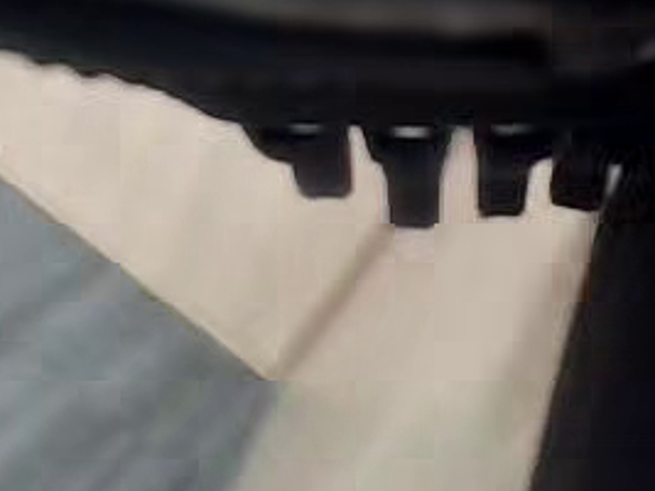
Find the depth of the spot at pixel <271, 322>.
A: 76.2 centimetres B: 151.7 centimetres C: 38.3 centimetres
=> A
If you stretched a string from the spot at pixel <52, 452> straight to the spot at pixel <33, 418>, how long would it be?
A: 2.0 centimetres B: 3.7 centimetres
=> B
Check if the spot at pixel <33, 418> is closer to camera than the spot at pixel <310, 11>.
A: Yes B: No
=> B
